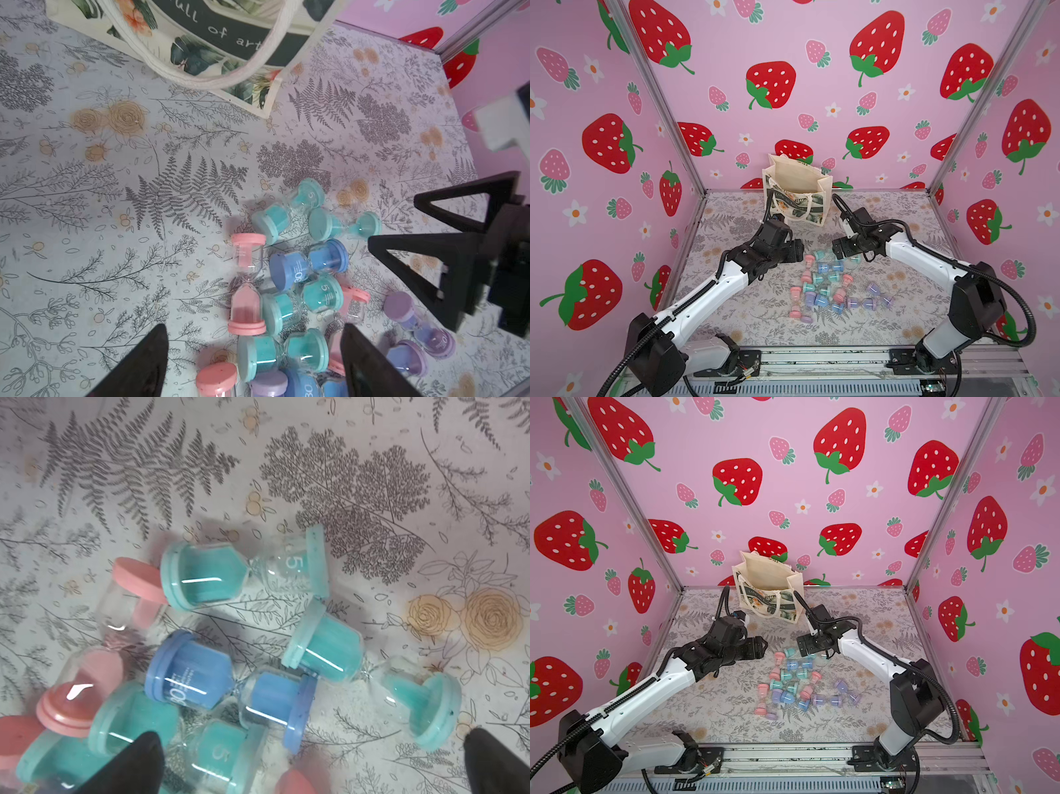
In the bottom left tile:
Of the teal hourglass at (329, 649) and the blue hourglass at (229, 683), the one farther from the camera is the blue hourglass.
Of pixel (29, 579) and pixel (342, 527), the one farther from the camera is pixel (29, 579).
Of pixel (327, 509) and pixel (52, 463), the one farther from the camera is pixel (52, 463).
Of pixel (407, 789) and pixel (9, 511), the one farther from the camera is pixel (9, 511).
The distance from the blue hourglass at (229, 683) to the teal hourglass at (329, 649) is 2.8 in.
